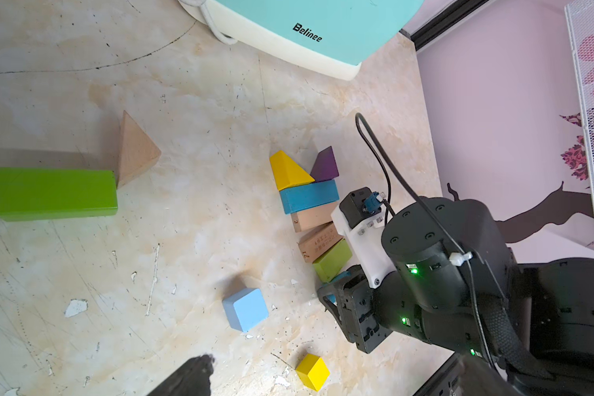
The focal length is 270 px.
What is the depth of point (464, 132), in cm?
67.7
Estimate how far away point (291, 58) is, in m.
0.36
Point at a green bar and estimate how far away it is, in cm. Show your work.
Position in the image: (35, 195)
Endpoints: (55, 169), (55, 218)
Size in the image = 218 - 169 = 49 px
Physical size ≈ 3.2 cm
Distance from the camera = focal length × physical size / size in the image = 270 × 3.2 / 49 = 17.6 cm
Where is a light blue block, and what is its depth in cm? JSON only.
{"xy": [246, 312], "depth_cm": 25.9}
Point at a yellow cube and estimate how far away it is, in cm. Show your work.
Position in the image: (312, 371)
Endpoints: (300, 361), (325, 381)
Size in the image = √((325 - 300)² + (381 - 361)²) = 32 px
Physical size ≈ 3.6 cm
Distance from the camera = focal length × physical size / size in the image = 270 × 3.6 / 32 = 30.4 cm
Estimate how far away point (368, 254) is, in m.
0.27
